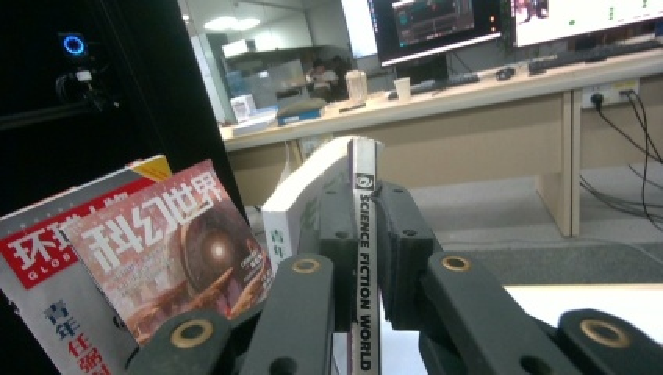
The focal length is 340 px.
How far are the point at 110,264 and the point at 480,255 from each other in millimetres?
1588

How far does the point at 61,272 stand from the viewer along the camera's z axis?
12.64 inches

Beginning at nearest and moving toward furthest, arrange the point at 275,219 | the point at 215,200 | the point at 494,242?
the point at 275,219 → the point at 215,200 → the point at 494,242

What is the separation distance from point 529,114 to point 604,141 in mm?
297

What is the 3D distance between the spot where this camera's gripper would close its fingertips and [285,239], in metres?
0.109

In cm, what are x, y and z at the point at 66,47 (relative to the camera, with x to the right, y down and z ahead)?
(-90.0, -47.9, 114.8)

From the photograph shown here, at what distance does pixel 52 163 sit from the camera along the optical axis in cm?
110.4

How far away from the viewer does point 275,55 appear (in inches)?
143.16

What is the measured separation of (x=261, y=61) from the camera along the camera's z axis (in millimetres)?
3701

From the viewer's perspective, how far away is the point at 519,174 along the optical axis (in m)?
1.497

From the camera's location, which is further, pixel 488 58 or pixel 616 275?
pixel 488 58

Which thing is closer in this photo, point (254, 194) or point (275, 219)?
point (275, 219)

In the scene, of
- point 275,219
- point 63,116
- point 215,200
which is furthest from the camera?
point 63,116

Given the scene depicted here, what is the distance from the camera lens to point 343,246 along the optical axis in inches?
3.11

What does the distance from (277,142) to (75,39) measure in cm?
88.4

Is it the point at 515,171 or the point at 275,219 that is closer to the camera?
the point at 275,219

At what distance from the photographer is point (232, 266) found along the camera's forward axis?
0.411 meters

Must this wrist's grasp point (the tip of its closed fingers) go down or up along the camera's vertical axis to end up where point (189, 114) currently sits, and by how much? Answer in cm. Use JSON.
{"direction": "up", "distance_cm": 30.2}

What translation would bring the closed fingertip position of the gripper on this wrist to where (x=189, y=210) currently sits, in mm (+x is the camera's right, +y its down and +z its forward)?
(-170, 18, 275)

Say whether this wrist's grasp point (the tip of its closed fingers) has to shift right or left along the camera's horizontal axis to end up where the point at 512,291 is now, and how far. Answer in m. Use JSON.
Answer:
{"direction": "right", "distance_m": 0.231}

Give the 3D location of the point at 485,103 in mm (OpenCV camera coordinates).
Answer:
(632, -346, 1388)

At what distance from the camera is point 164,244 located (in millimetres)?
350

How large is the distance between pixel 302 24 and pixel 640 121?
332.8cm

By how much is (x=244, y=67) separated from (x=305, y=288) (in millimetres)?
4073

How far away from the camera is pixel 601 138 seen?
132.9 centimetres

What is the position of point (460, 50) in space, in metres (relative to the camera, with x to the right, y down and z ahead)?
(0.659, -0.702, 1.727)

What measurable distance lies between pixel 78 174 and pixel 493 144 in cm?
161.0
